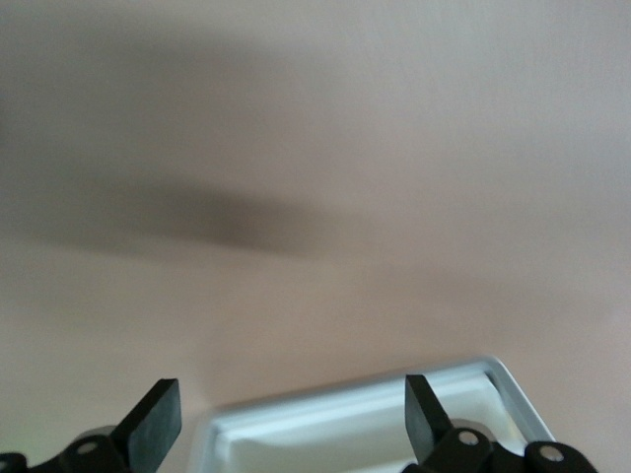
Input: Range to the spot at pixel (278, 455)? Use inches. Just the number.
Output: 13.9
Input: Estimate the distance from the camera to the spot at pixel (133, 209). Use inches. Just the number.
Output: 10.2
Input: Distance of the spot at pixel (6, 145) from camera < 20 inches? Reply YES or NO.
Output: YES
Input: I'd like the distance from the camera to the spot at pixel (462, 189). Use inches. Just the number.
Output: 10.6
Input: What's the distance from my viewpoint to the spot at pixel (503, 356)? Use inches. Just the number.
Output: 13.9
Input: The spot at pixel (87, 389) vs the spot at pixel (160, 101), which is nearer the lens?
Output: spot at pixel (160, 101)
